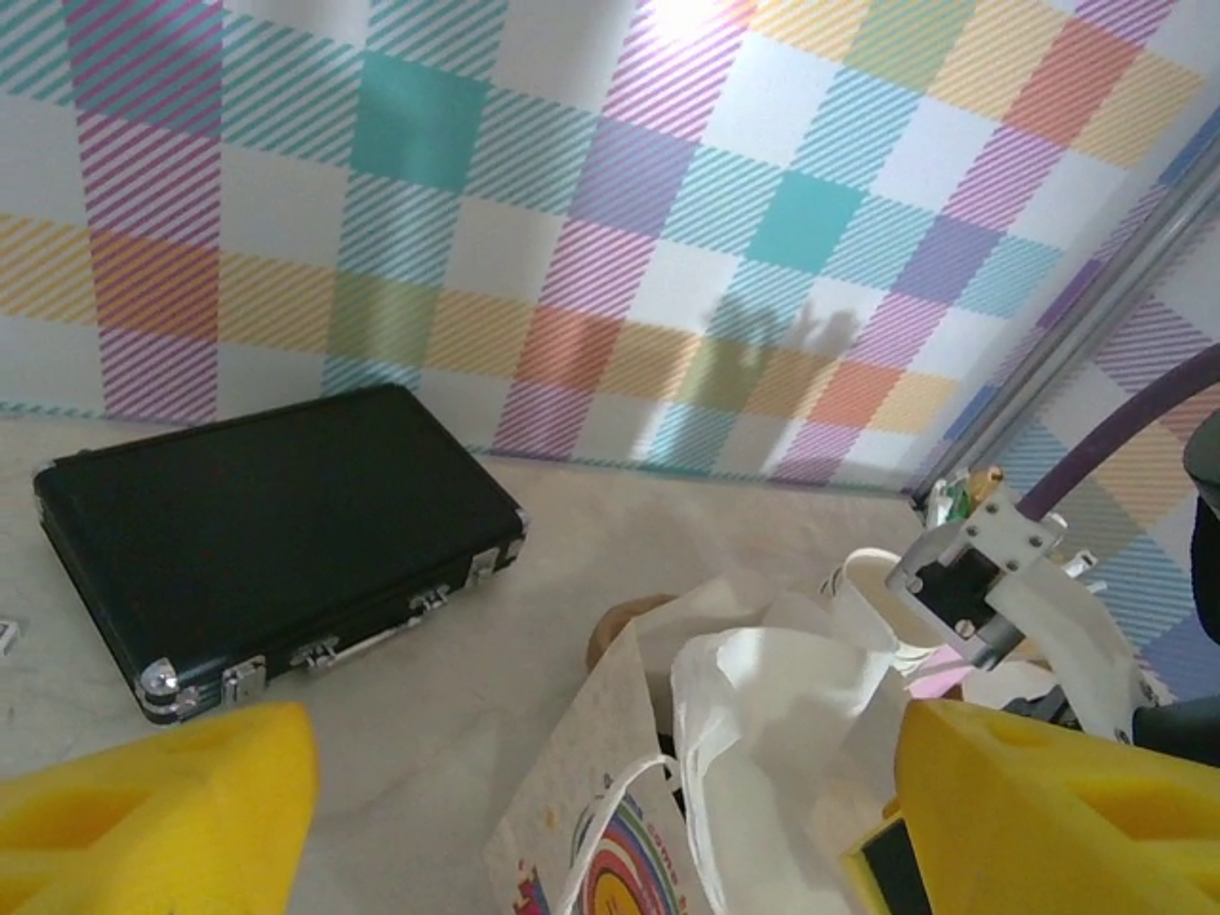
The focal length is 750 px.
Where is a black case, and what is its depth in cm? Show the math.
Pixel: (243, 551)
Edge pixels: (87, 606), (468, 455)
Span in the image = √((468 - 87)² + (606 - 455)²) = 410 px
Real span ≈ 29.4 cm
Distance = focal length × real span / span in the image = 750 × 29.4 / 410 = 53.8 cm
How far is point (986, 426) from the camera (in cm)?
92.6
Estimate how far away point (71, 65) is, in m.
0.478
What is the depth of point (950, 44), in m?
0.596
